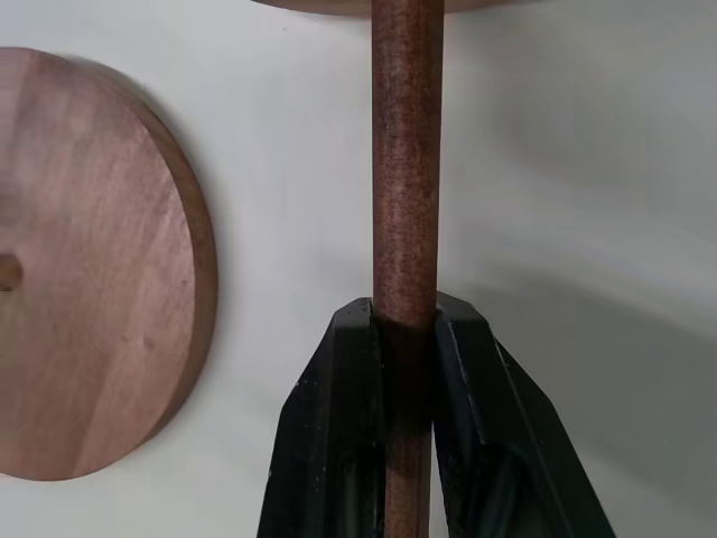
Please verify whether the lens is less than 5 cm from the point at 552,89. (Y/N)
N

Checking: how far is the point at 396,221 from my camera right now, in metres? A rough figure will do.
about 0.08 m

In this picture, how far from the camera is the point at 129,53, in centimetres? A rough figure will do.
about 15 cm

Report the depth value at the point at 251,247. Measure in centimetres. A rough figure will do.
about 14 cm

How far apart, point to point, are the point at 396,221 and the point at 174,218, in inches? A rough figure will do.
about 3 in

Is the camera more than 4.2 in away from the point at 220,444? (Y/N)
Y

